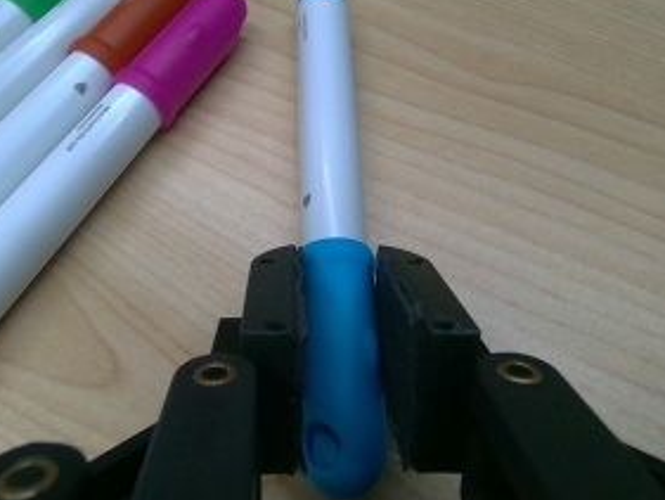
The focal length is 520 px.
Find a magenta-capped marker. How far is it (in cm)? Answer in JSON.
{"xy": [171, 67], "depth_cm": 13.0}
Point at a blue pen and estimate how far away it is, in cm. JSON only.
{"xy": [341, 392], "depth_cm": 8.0}
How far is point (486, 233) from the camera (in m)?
0.126
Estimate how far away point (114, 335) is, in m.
0.113
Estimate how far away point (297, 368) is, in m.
0.070
